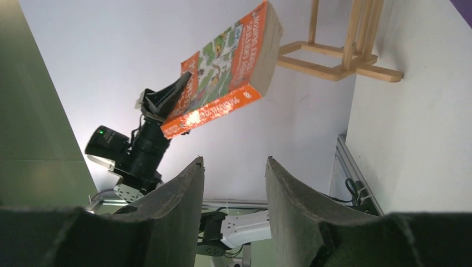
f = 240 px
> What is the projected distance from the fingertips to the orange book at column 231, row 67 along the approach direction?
15.9 centimeters along the approach axis.
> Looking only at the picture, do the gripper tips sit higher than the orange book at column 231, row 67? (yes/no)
No.
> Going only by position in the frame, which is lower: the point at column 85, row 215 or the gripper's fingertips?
The point at column 85, row 215 is lower in the frame.
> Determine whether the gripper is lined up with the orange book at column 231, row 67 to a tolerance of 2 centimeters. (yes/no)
No
